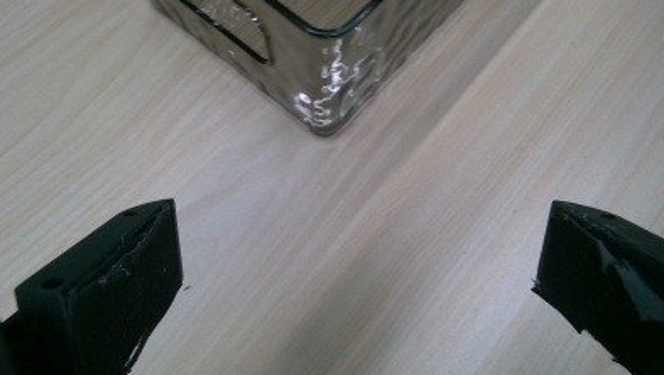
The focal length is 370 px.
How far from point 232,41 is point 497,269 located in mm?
168

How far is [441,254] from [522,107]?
0.096 meters

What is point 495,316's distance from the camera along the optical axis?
166mm

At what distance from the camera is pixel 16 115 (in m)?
0.197

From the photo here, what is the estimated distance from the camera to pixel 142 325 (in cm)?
7.3

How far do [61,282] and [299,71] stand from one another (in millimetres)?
121

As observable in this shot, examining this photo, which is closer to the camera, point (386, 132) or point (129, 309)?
point (129, 309)

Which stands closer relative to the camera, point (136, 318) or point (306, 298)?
point (136, 318)

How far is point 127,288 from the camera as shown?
0.222 ft

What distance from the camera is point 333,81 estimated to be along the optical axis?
153mm

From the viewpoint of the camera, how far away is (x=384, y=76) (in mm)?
199

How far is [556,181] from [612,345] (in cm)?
13.7

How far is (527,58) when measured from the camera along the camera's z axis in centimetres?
21.3

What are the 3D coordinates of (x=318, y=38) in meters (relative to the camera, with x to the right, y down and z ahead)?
(-0.005, -0.051, 0.126)

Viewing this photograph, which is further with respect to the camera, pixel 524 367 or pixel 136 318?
pixel 524 367

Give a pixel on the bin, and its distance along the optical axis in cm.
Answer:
(328,76), 14.8 cm

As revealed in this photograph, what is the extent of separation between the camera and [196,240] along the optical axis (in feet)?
0.576

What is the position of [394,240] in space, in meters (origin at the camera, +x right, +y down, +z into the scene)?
(0.030, 0.026, 0.177)
